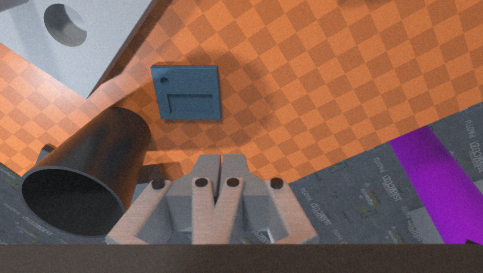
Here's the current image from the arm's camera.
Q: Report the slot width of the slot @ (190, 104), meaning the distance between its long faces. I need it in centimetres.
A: 2.4 centimetres
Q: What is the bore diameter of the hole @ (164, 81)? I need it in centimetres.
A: 0.8 centimetres
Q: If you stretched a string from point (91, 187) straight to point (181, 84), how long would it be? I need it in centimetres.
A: 14.2 centimetres
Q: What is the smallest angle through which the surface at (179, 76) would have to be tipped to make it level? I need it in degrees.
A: 0 degrees
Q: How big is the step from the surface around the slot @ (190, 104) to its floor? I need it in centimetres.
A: 0.6 centimetres
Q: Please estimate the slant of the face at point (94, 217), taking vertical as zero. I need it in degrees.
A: 7 degrees
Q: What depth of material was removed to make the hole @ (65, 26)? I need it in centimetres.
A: 1.5 centimetres
